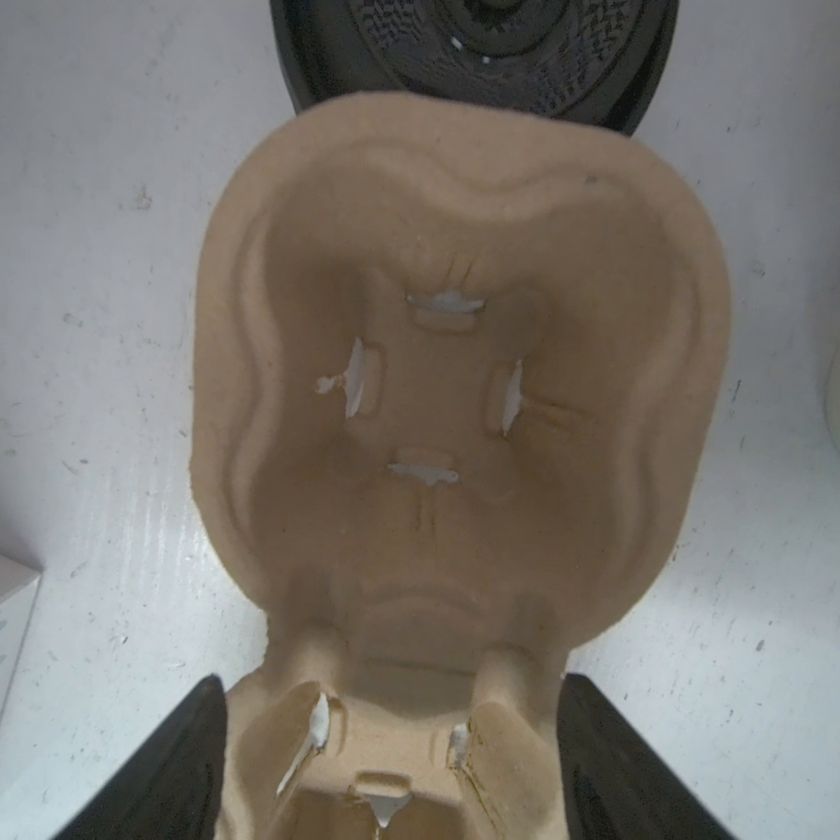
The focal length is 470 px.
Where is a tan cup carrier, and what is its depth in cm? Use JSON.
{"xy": [455, 407], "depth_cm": 12.6}
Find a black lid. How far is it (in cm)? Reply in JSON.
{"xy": [476, 44], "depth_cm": 9.3}
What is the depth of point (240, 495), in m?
0.097
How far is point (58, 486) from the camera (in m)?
0.142
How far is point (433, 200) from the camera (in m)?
0.083
